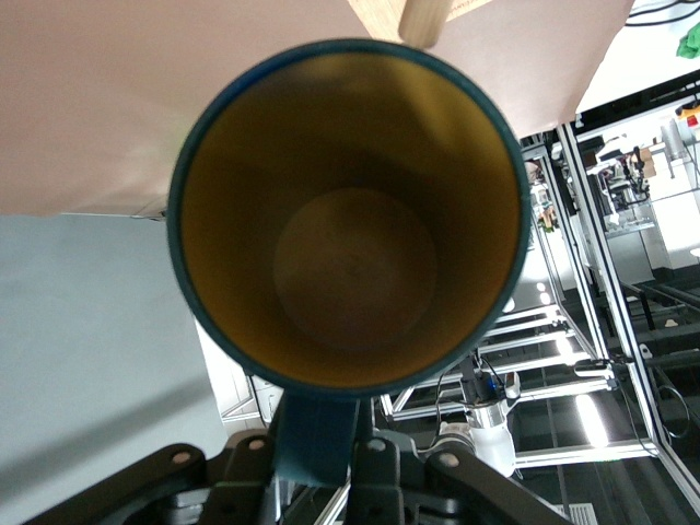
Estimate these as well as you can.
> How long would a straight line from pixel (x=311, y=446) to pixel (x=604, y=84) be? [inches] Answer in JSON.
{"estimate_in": 54.8}
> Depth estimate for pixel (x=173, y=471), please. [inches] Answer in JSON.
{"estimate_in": 4.1}
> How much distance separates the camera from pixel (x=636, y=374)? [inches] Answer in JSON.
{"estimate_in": 54.9}
